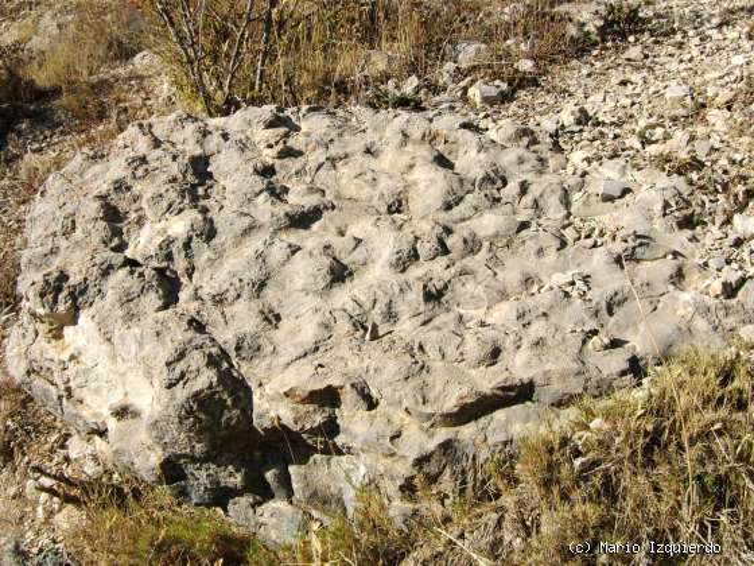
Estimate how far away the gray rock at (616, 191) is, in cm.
379.3
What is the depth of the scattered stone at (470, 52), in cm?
590.2
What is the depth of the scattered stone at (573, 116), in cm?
471.9
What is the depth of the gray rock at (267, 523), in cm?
332.4
